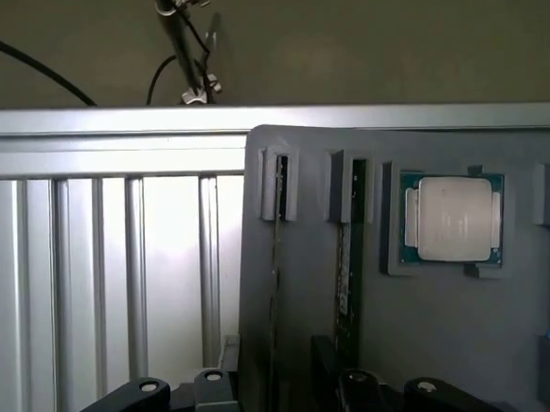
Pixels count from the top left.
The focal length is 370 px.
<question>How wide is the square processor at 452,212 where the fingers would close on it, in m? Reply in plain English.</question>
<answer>Best guess: 0.051 metres.</answer>
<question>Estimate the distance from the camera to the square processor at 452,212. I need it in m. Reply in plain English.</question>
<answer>0.185 metres, roughly.</answer>
